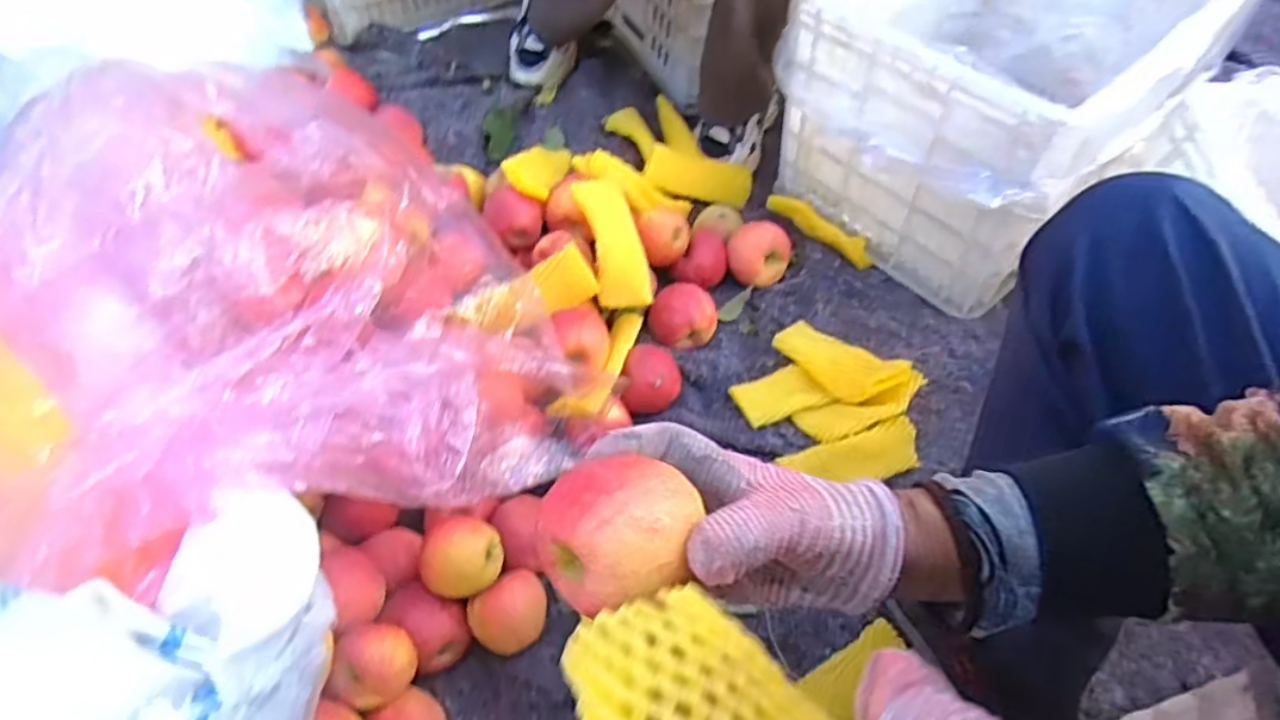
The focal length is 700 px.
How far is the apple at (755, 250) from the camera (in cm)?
90.4
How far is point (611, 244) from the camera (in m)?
0.79
